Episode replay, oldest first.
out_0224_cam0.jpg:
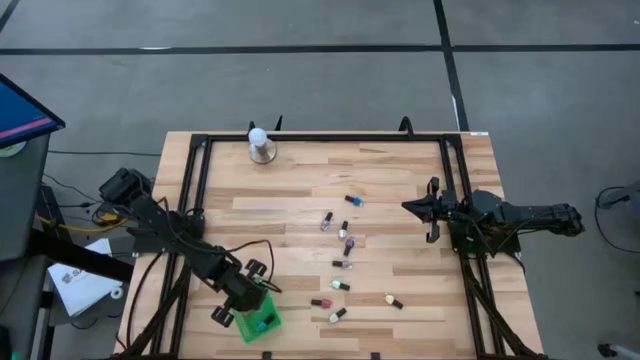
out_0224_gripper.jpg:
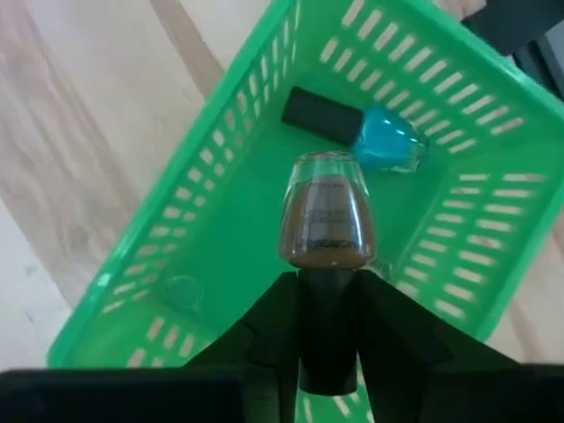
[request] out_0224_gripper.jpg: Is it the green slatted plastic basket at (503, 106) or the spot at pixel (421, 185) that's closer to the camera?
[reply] green slatted plastic basket at (503, 106)
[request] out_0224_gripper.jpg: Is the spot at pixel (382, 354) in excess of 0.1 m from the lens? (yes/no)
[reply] no
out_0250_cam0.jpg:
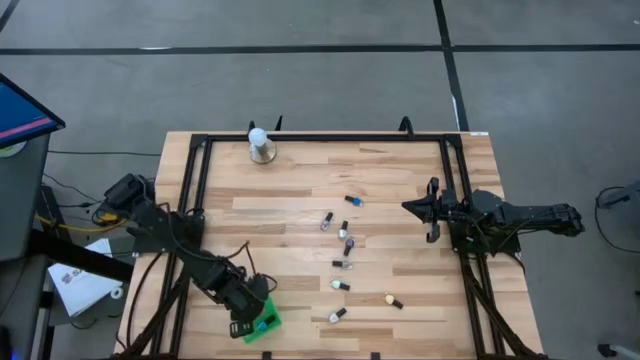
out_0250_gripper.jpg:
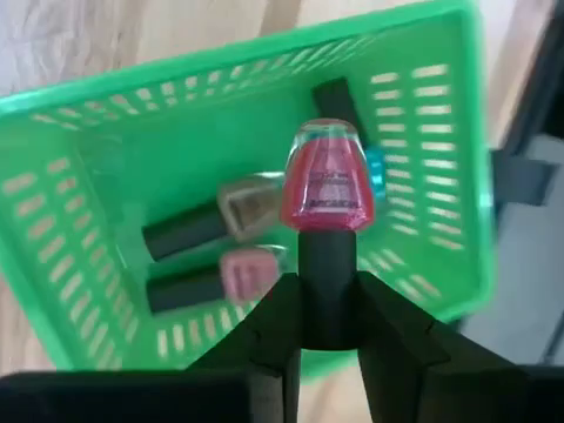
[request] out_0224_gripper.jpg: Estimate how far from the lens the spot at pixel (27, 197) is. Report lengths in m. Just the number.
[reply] 0.158
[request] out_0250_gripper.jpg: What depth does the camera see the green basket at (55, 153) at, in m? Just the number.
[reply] 0.139
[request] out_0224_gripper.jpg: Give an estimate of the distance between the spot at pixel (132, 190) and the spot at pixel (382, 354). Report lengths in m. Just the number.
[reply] 0.127
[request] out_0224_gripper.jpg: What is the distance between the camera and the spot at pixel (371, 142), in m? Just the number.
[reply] 0.156
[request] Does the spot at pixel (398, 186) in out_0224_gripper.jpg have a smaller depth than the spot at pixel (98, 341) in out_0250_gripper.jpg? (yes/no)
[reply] no
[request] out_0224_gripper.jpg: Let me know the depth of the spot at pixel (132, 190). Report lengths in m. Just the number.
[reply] 0.163
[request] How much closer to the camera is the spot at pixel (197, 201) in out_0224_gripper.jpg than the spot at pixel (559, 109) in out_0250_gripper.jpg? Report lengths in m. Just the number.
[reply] 0.060
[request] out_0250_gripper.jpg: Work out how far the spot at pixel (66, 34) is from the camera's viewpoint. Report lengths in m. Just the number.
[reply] 0.141
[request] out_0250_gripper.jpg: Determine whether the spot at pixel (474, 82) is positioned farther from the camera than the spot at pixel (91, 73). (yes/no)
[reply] no
